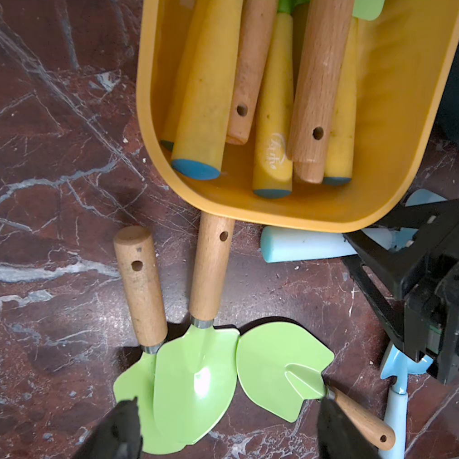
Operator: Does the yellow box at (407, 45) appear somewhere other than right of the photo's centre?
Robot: no
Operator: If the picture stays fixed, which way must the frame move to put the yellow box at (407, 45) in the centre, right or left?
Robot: right
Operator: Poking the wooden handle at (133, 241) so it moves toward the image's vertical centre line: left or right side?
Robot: left
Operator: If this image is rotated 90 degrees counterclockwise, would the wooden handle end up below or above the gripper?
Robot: below
